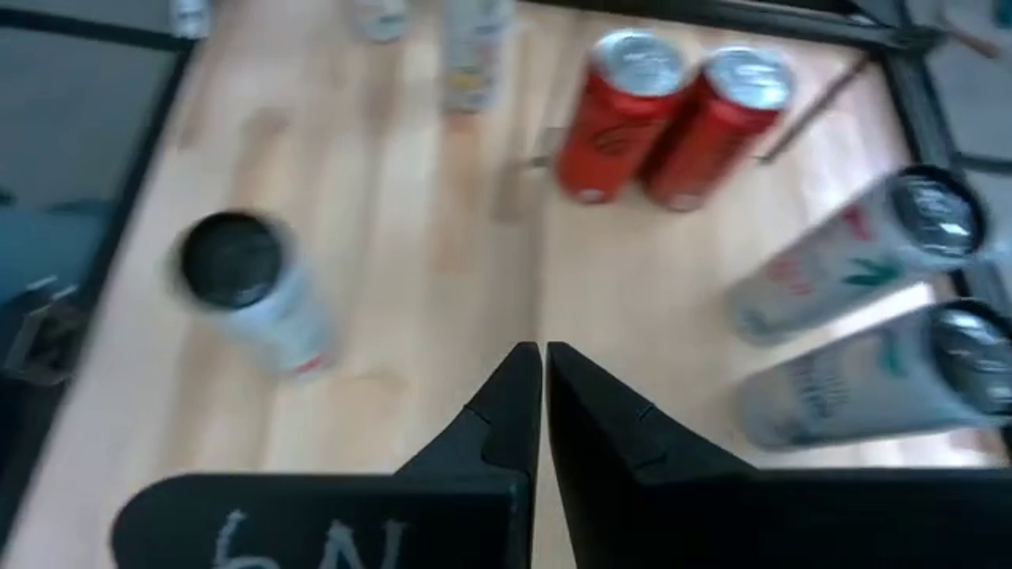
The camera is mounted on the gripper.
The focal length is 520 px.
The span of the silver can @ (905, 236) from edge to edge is 5.2 cm.
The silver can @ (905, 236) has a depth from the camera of 24.6 cm.
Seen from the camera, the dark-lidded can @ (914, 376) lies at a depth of 22.4 cm.
